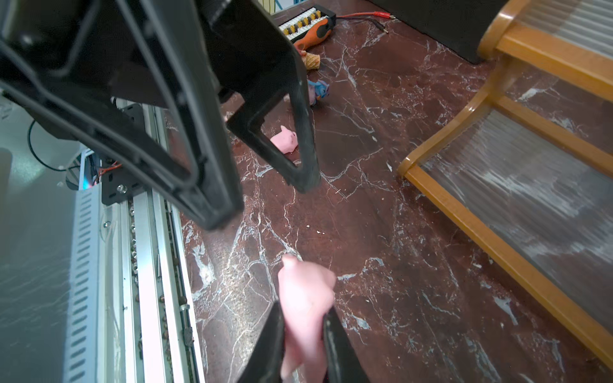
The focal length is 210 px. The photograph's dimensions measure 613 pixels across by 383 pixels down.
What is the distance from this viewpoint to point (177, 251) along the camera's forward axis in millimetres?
291

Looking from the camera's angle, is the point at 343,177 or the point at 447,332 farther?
the point at 343,177

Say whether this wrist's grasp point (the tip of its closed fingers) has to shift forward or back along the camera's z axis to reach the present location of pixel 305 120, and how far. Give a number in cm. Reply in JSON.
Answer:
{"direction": "forward", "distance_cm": 3.8}

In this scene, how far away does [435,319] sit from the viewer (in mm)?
218

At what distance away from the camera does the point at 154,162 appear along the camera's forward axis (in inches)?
2.52

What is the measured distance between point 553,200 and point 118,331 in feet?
1.721

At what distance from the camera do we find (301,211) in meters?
0.288

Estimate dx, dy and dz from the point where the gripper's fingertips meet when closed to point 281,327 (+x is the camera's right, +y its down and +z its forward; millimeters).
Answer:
(-8, -5, -20)

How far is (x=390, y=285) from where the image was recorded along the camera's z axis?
236mm

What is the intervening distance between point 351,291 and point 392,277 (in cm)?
4.8

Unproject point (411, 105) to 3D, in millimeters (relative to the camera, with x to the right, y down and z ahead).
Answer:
(176, -125, 344)

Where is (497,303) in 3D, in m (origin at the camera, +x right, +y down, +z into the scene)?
(0.199, 0.108, 0.217)

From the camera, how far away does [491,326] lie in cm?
21.0

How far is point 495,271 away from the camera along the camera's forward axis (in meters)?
0.229

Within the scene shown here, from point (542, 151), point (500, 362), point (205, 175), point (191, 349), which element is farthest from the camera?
point (542, 151)

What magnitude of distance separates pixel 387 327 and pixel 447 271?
3.43 inches

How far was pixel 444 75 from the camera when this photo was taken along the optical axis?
14.29 inches

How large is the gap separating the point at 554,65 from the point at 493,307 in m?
0.204

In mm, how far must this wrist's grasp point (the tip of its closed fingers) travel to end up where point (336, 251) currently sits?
171

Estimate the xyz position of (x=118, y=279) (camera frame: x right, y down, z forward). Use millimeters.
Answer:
(-235, 109, 276)

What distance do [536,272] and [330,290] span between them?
24.5 cm

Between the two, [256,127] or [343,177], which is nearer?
[256,127]

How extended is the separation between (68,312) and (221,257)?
0.639 ft

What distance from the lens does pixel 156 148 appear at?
0.068 metres

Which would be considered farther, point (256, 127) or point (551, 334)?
point (551, 334)

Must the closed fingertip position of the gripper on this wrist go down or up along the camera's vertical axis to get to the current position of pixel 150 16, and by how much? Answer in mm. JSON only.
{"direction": "up", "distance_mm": 88}

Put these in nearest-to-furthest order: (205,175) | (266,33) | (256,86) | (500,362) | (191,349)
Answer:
1. (205,175)
2. (266,33)
3. (256,86)
4. (500,362)
5. (191,349)
